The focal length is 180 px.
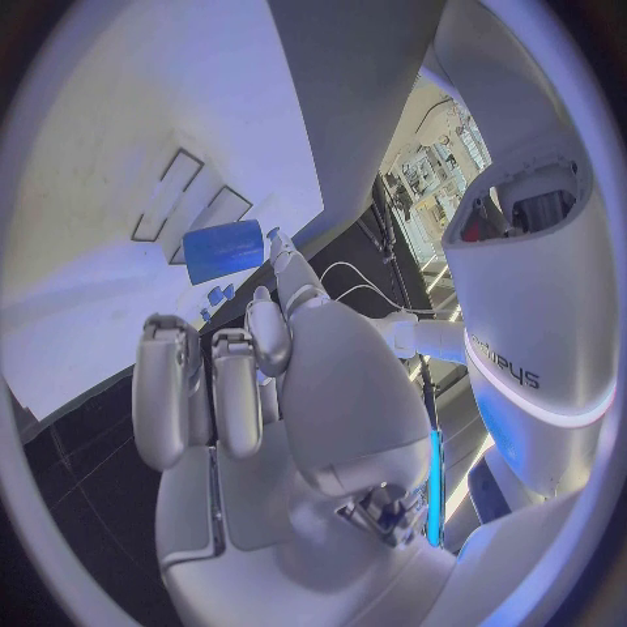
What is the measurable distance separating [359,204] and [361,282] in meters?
0.282

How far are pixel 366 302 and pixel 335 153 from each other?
1.896 ft

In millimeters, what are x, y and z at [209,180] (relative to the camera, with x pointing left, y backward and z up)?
(65, -94, 70)

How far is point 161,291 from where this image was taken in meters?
0.150

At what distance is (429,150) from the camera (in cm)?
206.4

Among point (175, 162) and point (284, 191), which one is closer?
point (175, 162)

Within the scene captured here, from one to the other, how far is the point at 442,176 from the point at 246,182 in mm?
3567

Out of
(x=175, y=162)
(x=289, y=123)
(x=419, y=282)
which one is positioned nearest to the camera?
(x=175, y=162)

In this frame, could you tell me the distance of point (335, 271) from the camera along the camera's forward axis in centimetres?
69.0

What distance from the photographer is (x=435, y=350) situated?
0.405 meters

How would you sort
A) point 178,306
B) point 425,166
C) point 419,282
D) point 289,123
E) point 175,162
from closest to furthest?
point 175,162
point 289,123
point 178,306
point 419,282
point 425,166

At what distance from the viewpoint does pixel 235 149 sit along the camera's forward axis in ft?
0.302

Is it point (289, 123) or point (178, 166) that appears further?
point (289, 123)

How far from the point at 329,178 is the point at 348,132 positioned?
7.2 cm

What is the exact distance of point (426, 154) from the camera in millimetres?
2133

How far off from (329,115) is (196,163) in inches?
4.46

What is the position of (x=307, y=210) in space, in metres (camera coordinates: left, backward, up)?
(0.000, -0.268, 0.132)

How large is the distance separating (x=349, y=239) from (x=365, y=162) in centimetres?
45.4

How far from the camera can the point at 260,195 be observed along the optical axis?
153 mm

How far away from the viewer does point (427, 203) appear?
97.04 inches

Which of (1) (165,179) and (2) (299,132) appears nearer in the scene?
(1) (165,179)

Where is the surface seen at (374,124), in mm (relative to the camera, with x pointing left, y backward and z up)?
(-80, -157, 180)

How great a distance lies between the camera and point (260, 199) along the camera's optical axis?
0.158m
